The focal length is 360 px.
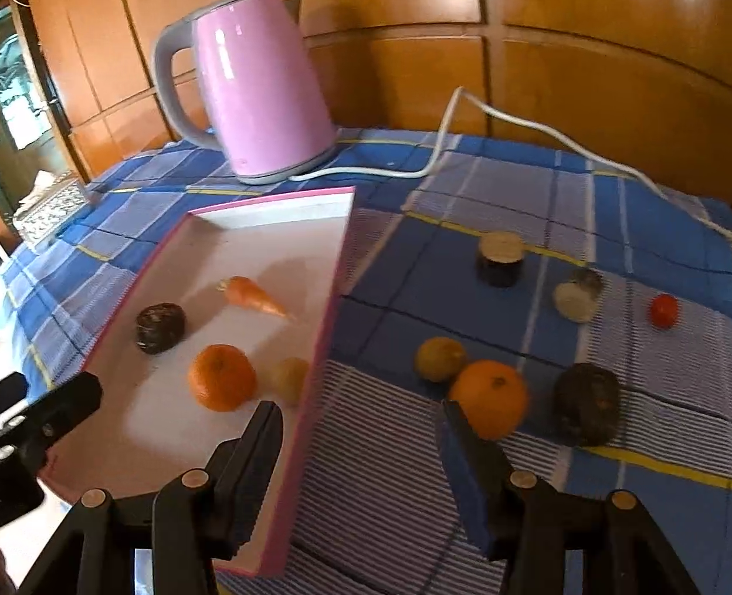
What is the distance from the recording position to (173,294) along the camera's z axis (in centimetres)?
29.1

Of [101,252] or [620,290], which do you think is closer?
[620,290]

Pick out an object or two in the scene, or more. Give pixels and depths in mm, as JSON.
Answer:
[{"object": "dark round fruit", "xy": [161, 325], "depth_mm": 233}, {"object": "small red fruit", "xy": [663, 310], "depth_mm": 192}, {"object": "pink kettle", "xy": [253, 91], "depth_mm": 343}, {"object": "small yellowish fruit", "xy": [289, 379], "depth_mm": 185}, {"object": "pink-rimmed tray", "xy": [334, 277], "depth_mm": 228}, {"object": "carrot", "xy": [250, 295], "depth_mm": 250}]

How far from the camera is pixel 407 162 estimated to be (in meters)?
0.399

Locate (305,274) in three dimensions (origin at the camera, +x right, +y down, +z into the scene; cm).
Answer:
(-4.7, -1.8, 27.7)

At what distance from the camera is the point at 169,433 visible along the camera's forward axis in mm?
191

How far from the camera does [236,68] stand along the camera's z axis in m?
0.323

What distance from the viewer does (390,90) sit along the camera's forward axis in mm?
464

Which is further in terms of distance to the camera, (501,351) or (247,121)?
(247,121)

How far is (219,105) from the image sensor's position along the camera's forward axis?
0.357 m

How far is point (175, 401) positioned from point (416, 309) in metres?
0.176

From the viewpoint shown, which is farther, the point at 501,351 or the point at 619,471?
the point at 501,351

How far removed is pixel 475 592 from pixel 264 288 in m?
0.247

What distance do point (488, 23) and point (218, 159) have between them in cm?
46.9

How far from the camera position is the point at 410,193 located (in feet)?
1.131

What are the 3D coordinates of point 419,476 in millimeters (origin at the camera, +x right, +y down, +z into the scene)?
(27, 89, 163)

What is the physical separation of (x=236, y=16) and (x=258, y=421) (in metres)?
0.404

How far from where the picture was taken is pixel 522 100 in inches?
15.22
